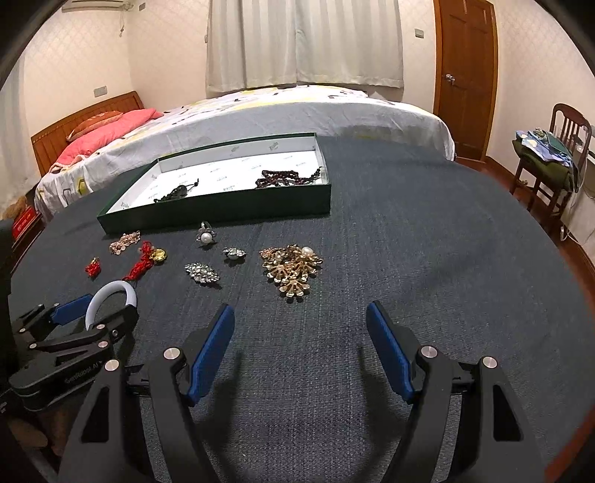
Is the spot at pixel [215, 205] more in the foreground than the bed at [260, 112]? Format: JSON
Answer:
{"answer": true}
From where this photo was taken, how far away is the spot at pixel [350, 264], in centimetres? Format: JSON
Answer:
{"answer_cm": 18.6}
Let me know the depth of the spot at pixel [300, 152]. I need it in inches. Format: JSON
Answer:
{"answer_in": 15.0}
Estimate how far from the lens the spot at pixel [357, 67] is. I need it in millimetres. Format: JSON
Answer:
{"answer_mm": 1353}
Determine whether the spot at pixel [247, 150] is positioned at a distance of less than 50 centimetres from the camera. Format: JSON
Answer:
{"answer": true}
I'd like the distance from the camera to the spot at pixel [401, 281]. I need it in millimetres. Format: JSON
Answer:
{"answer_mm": 169}
